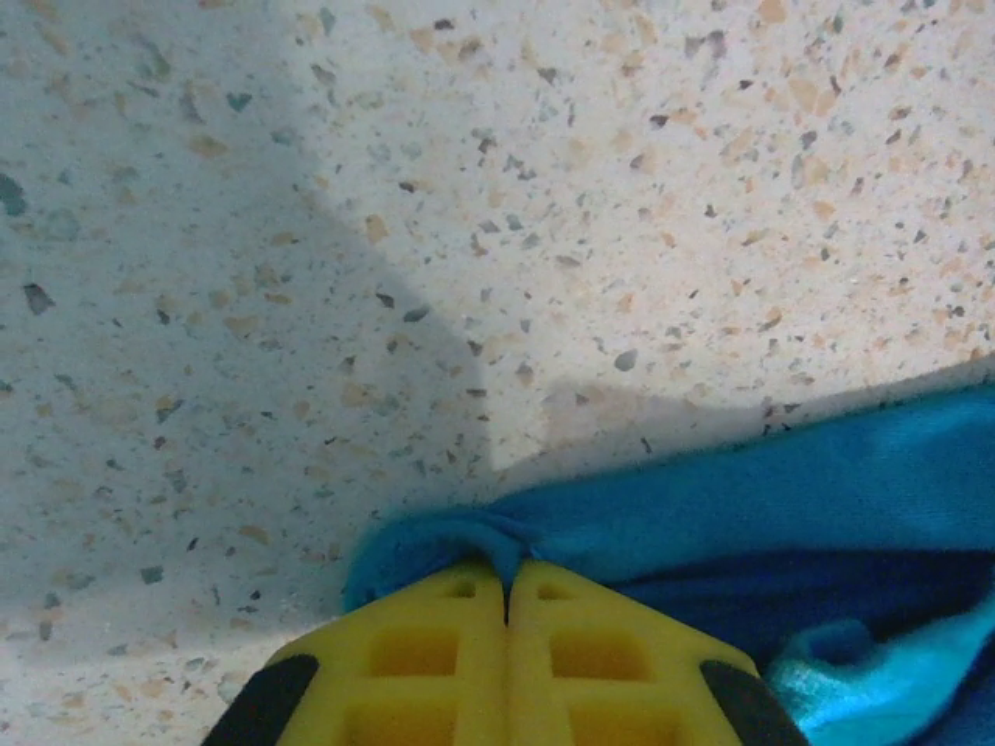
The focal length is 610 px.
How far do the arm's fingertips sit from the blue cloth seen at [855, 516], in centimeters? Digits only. 5.7
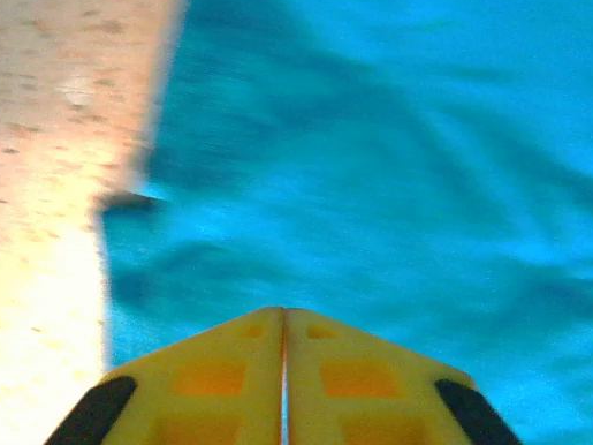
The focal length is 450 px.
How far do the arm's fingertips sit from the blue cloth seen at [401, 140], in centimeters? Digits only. 8.0
